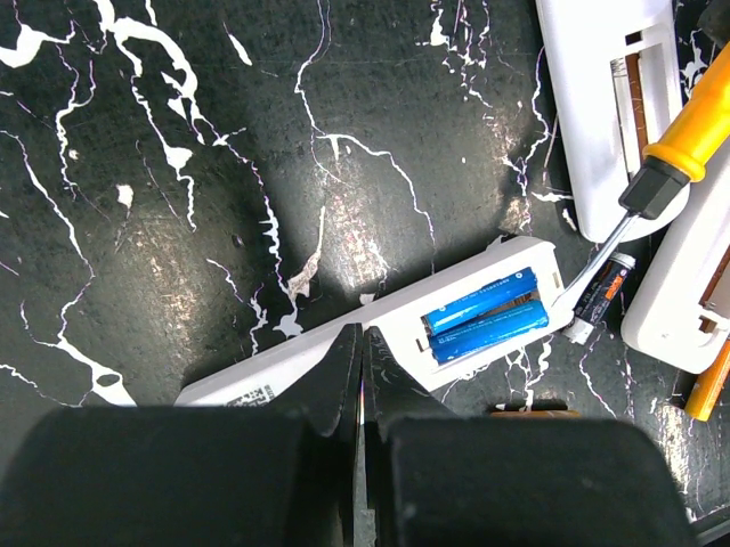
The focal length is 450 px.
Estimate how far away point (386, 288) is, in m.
0.172
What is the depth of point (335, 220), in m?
0.161
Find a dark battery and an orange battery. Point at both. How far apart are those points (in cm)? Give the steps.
Dark battery: at (601, 291), depth ≈ 18.7 cm
Orange battery: at (708, 386), depth ≈ 21.7 cm
Difference in the image plane ≈ 8.4 cm
Depth difference = 21.7 - 18.7 = 3.0 cm
Straight-line distance = √(difference in the image plane² + depth difference²) = √(8.4² + 3.0²) = 8.9 cm
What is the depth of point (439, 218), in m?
0.170
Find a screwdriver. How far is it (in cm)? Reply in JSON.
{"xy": [675, 160], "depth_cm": 13.4}
